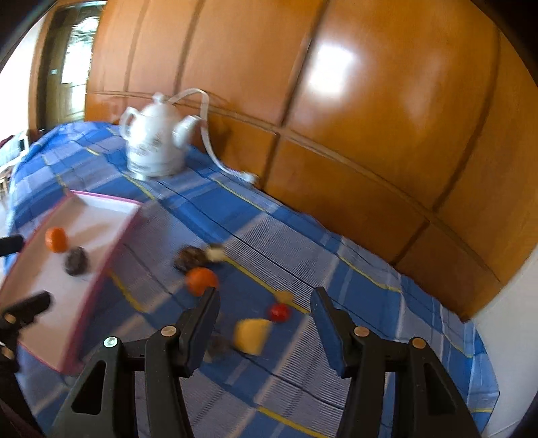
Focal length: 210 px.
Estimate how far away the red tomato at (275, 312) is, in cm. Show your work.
True size ≈ 3.0 cm
Opposite edges: (268, 312), (290, 312)
Apparent size = 290 - 268 = 22 px
Depth = focal length × true size / apparent size = 210 × 3.0 / 22 = 28.6 cm
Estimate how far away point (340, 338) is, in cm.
7.2
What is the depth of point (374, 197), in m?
0.398
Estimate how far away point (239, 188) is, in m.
0.482
